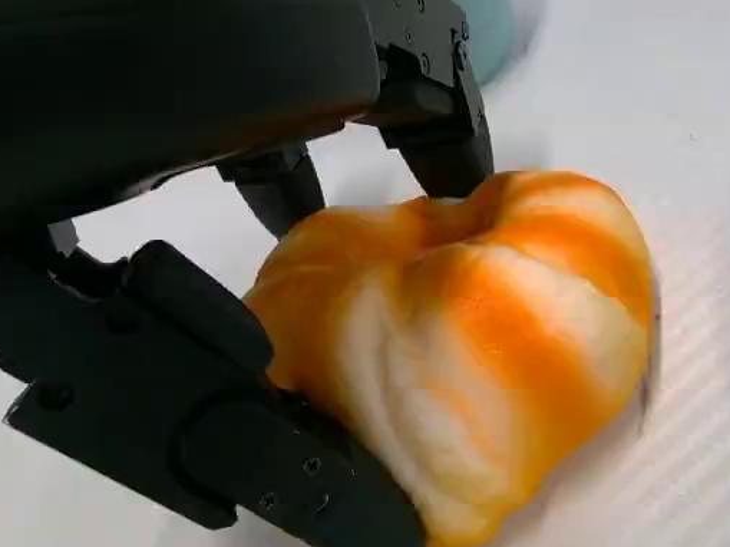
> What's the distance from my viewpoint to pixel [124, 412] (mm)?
79 millimeters
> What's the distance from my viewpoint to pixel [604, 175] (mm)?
161 millimeters
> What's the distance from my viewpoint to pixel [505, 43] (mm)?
213 millimeters
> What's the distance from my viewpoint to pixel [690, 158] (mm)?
148 millimeters
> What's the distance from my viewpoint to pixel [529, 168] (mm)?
178 millimeters
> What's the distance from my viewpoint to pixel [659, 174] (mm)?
151 millimeters
